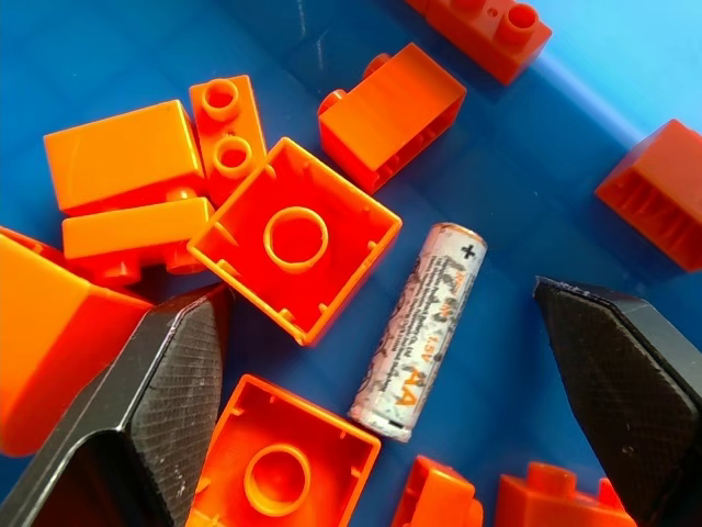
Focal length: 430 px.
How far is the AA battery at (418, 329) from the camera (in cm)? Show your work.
Actual size ≈ 5.0 cm
Endpoints: (377, 431), (461, 227)
Size in pixels = √((461 - 377)² + (431 - 227)²) = 221 px
Distance = focal length × actual size / size in pixels = 430 × 5.0 / 221 = 9.7 cm
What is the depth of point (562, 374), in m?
0.088
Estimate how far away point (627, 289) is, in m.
0.111
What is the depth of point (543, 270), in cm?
11.2
